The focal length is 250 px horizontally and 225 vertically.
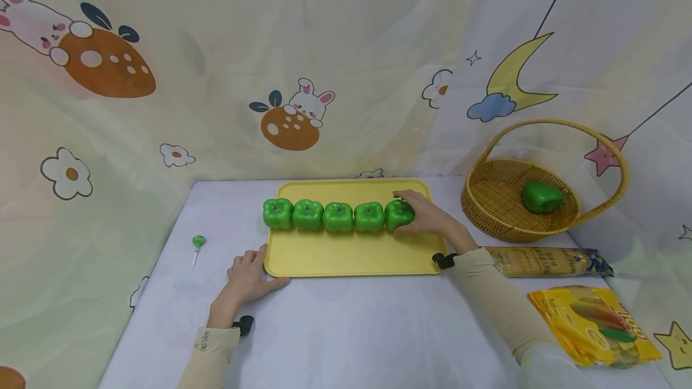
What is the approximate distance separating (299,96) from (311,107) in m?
0.03

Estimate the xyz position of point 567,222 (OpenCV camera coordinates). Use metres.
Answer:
(0.515, 0.072, 0.581)

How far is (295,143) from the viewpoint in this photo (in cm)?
60.5

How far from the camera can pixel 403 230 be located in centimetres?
55.7

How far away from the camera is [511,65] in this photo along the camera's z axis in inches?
19.23

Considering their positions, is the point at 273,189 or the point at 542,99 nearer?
the point at 542,99

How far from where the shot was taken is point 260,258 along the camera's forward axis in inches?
21.93

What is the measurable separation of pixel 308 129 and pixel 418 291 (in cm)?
46.4

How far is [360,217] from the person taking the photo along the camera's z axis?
576 mm

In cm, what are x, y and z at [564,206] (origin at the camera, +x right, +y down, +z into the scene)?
(55.0, 3.4, 62.9)

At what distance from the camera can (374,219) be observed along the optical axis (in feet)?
1.88

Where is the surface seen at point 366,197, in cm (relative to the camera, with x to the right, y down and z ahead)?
(5.8, 1.1, 66.9)

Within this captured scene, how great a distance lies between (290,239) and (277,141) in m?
0.27

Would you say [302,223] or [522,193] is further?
[522,193]

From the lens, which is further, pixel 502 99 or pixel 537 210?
pixel 537 210

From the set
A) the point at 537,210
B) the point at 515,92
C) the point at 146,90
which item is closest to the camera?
the point at 146,90

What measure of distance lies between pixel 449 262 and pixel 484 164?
1.125ft

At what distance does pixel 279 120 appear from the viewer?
0.56 m

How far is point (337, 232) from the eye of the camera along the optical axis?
2.085 feet

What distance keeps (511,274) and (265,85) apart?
66.7 centimetres

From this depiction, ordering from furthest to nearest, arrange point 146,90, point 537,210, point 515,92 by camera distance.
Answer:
point 537,210, point 515,92, point 146,90

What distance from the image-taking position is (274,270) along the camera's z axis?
1.885ft

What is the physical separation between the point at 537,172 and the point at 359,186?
1.580 feet
